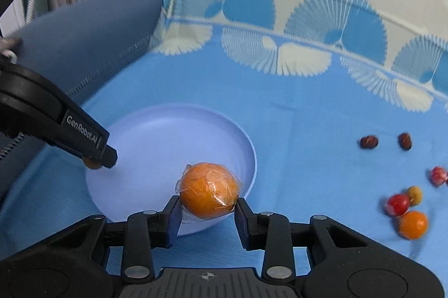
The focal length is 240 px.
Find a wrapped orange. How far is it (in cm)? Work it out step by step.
Pixel: (208, 189)
Opposite edges: (204, 162), (214, 219)
Size in pixels = √((214 − 204)² + (219 − 162)²) = 58 px
Actual size ≈ 3.5 cm
Distance from the camera = focal length × actual size / size in pixels = 240 × 3.5 / 58 = 14.5 cm
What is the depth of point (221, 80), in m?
0.442
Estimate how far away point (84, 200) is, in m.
0.252
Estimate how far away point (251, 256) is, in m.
0.212
